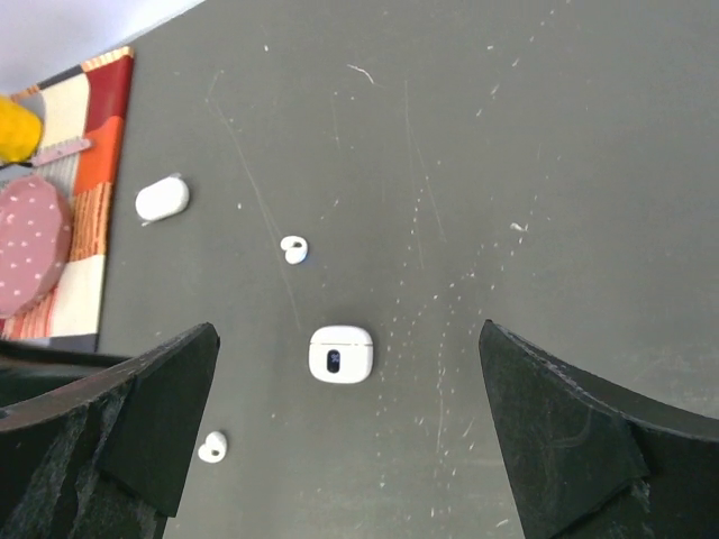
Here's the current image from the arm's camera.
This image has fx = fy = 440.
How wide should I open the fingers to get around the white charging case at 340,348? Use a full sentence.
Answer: In reality, the white charging case at 340,348 is 0.052 meters wide.
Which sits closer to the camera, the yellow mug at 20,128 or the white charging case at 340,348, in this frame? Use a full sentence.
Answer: Between the yellow mug at 20,128 and the white charging case at 340,348, the one closer to the camera is the white charging case.
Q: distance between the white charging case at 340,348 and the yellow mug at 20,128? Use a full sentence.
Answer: As the crow flies, the white charging case at 340,348 to the yellow mug at 20,128 is 0.595 meters.
